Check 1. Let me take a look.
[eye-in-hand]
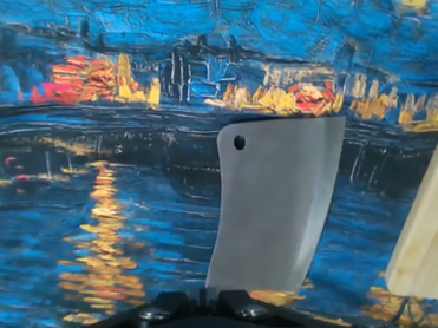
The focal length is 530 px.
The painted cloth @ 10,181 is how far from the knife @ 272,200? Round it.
8 inches
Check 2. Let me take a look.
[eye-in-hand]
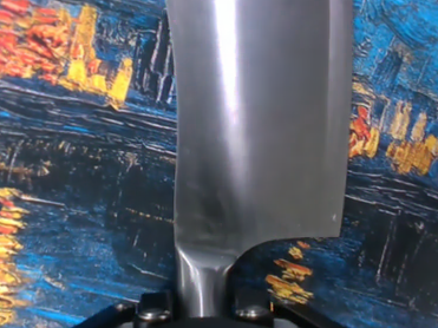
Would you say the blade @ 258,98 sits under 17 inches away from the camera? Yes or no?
yes
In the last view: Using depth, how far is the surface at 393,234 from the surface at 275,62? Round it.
4 inches
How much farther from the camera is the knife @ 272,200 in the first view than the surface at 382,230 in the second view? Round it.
5 inches
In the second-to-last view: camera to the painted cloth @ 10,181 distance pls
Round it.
15 inches
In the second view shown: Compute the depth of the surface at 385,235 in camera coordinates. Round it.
11 inches
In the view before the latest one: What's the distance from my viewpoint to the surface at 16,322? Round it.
19 inches
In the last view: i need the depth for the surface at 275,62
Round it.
8 inches
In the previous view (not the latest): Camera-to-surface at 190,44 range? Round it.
13 inches
